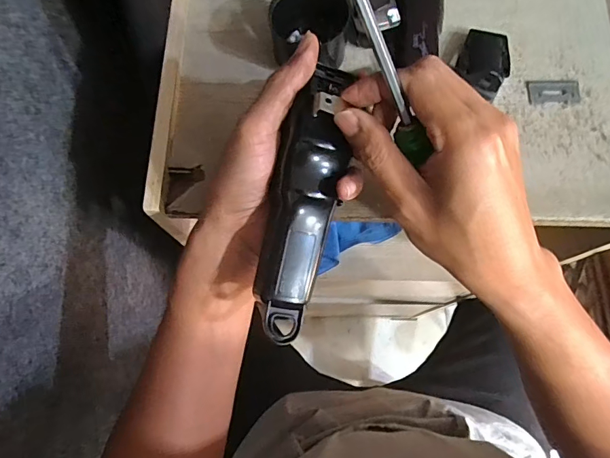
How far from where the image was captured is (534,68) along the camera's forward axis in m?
0.362

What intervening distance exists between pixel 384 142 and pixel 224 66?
0.631 ft

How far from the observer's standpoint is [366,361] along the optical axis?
1.149m

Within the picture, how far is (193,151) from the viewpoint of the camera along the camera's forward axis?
13.75 inches

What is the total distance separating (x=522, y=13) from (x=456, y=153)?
243mm

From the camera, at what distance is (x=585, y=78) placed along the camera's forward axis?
35.7cm

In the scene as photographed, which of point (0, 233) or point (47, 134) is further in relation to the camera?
point (47, 134)

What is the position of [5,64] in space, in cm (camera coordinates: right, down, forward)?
(-23.5, -12.9, 34.1)

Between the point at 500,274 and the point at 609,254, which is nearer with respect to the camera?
the point at 500,274

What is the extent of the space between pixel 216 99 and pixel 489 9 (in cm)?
24.8

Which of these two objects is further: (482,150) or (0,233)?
(0,233)

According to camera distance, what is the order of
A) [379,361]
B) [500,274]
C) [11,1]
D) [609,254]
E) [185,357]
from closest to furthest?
[500,274]
[185,357]
[11,1]
[609,254]
[379,361]

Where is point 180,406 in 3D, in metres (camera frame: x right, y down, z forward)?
(-0.091, 0.129, 0.317)

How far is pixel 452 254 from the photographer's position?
0.242 meters

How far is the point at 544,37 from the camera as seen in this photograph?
1.205 feet

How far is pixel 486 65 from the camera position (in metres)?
0.351

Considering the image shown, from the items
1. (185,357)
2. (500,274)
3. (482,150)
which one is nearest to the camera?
(482,150)

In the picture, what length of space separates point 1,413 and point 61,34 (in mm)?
342

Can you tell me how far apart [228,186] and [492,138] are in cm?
15.2

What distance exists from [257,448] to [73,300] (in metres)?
0.282

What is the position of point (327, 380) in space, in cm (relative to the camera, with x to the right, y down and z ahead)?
(3.4, 23.2, 66.8)

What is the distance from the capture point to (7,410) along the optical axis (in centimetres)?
34.7

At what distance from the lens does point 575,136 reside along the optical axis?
34.3 cm
